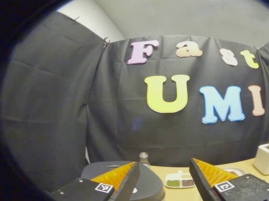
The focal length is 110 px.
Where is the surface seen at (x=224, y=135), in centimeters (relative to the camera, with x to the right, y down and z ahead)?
(66.6, 30.6, 58.5)

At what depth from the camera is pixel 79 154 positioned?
0.707m

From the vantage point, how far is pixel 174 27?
79.76 inches

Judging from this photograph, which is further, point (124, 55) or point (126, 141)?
point (124, 55)

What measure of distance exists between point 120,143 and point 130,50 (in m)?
1.047

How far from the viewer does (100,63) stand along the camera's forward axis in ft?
3.690

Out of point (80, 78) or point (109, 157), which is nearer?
point (109, 157)

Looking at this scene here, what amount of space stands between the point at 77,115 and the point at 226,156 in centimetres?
128.4

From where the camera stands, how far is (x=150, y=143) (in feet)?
2.472

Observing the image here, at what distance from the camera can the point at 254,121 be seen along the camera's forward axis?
0.493 meters

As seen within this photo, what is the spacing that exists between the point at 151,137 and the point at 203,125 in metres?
0.406

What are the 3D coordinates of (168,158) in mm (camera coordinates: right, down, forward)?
(233, 495, 685)

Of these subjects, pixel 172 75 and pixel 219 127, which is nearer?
pixel 219 127

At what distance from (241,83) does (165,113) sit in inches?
30.56

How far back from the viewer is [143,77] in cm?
94.3

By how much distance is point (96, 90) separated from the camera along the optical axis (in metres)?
1.006

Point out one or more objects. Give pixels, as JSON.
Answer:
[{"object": "rice cooker", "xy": [141, 191]}]

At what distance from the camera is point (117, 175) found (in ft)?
0.331
